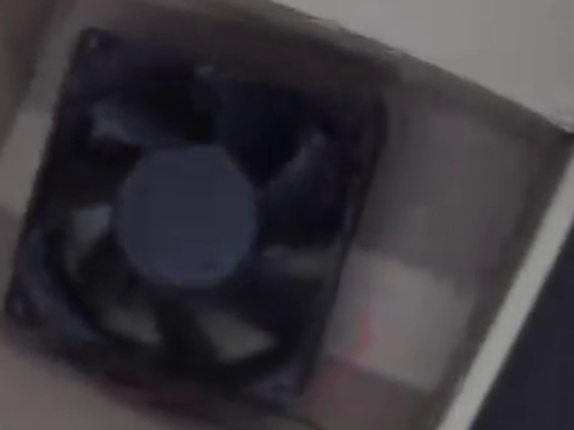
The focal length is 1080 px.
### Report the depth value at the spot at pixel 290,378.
It's 30 cm away.

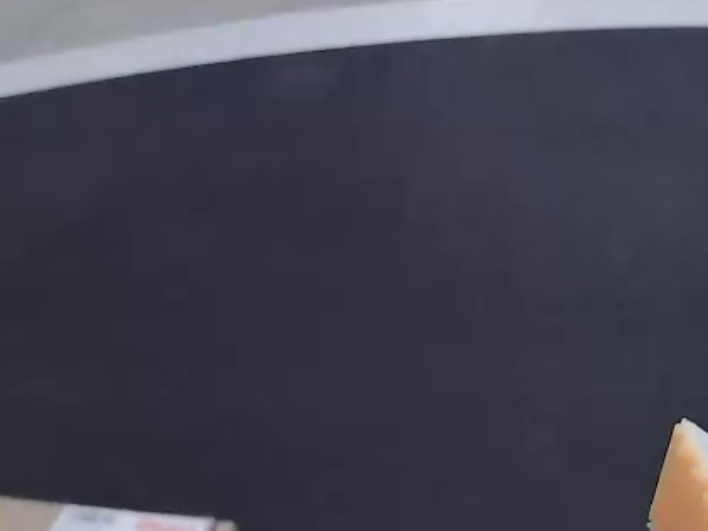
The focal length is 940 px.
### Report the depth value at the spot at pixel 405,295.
It's 62 cm away.

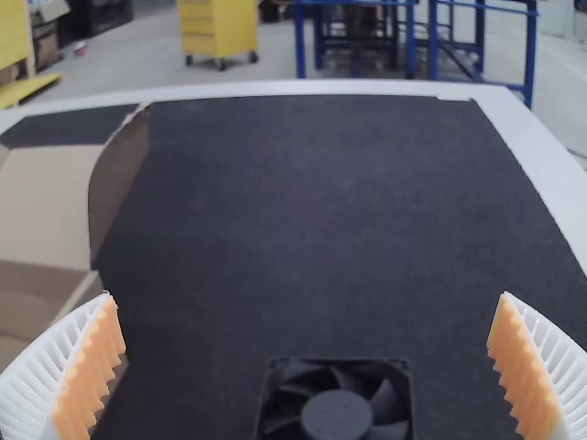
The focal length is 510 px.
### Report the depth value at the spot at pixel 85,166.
It's 38 cm away.

